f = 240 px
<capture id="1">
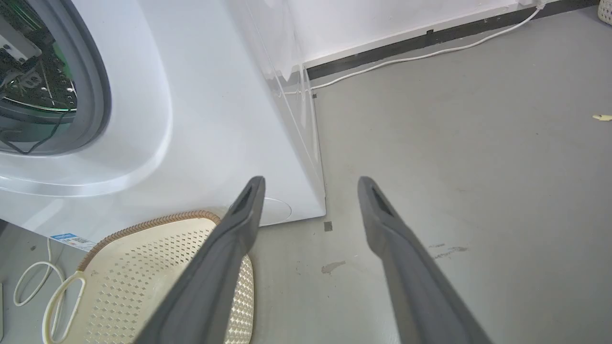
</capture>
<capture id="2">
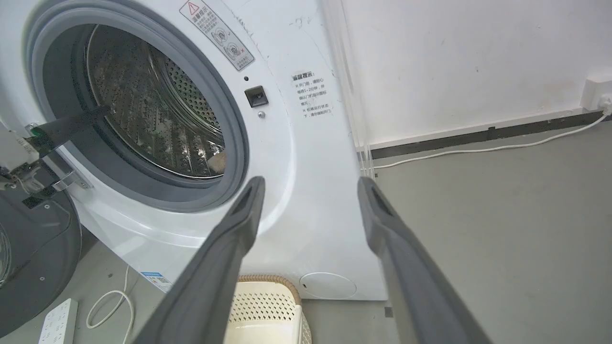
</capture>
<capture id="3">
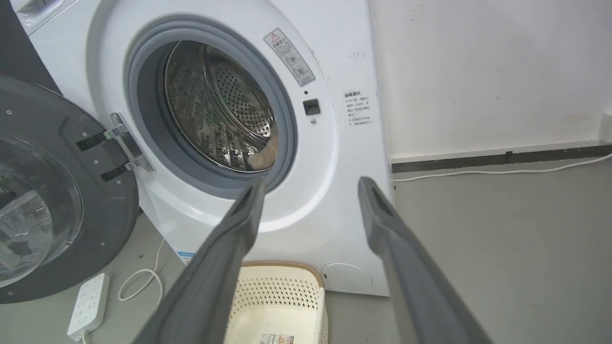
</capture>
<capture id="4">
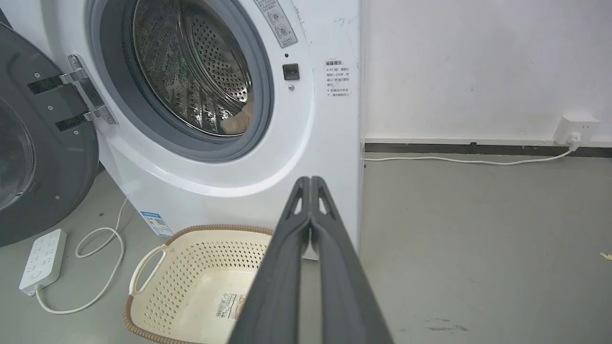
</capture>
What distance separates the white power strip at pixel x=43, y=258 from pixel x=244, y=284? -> About 69.1cm
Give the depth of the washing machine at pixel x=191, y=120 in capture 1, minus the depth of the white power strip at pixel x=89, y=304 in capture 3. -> -47.1cm
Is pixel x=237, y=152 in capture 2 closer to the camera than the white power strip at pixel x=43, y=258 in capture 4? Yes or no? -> Yes
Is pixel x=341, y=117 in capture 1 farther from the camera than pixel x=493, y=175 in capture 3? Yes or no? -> No
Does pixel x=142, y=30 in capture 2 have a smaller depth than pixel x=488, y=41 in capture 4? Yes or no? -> Yes
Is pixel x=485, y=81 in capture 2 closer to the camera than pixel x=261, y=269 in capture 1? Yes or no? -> No
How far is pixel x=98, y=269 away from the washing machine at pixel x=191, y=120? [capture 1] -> About 38.1cm
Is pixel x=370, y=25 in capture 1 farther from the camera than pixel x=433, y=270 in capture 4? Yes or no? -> Yes
